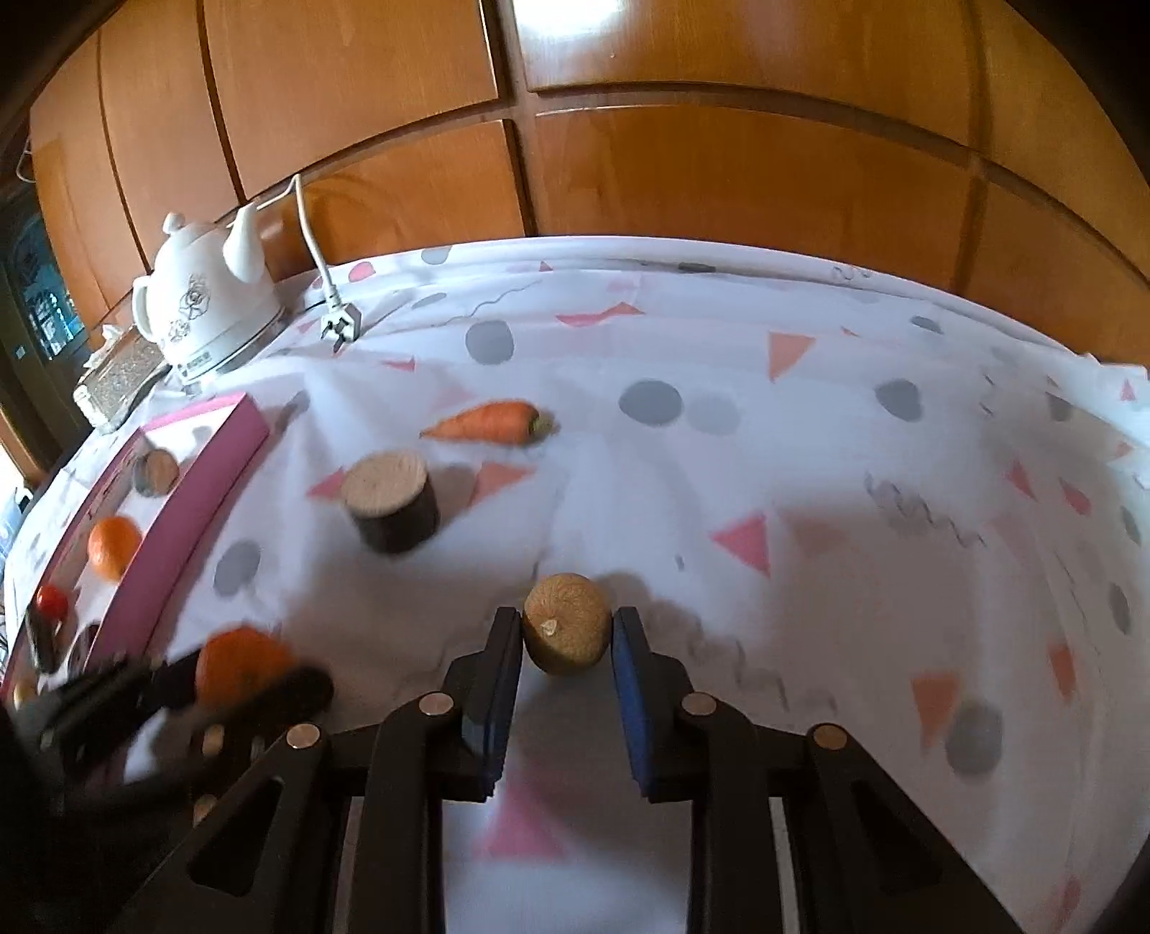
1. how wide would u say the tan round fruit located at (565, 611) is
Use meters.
0.023 meters
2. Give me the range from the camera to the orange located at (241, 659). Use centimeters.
10.3 centimeters
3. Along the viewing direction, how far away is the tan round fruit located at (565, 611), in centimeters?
11.4 centimeters
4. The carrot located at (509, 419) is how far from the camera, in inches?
7.5 inches
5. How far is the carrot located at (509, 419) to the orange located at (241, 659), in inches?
5.6 inches
